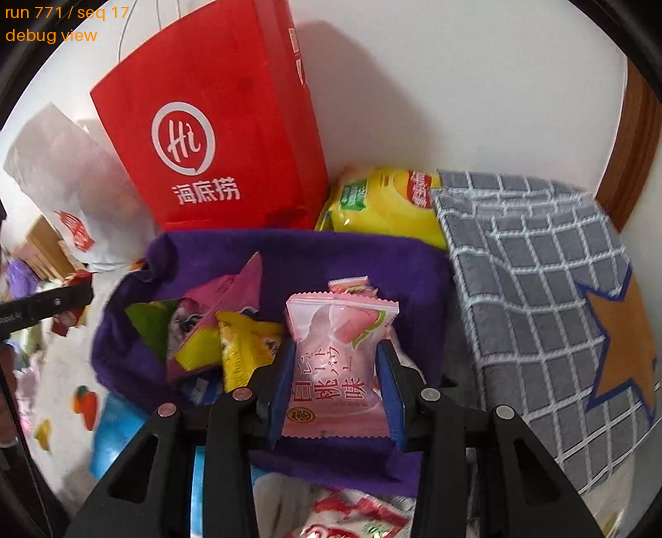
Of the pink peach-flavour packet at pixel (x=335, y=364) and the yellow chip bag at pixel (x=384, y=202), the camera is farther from the yellow chip bag.
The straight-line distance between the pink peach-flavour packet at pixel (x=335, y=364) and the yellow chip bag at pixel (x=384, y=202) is 195 millimetres.
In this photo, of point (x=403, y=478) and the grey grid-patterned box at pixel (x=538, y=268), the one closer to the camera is point (x=403, y=478).
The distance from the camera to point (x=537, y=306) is 174 millimetres.
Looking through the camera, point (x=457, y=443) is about 53 millimetres away.
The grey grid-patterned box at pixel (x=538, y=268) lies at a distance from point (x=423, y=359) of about 160 millimetres.
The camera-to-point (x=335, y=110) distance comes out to 262 millimetres.
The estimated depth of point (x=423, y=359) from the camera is 157 millimetres.
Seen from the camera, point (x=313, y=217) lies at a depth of 261 millimetres.
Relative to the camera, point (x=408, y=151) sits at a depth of 290 millimetres.
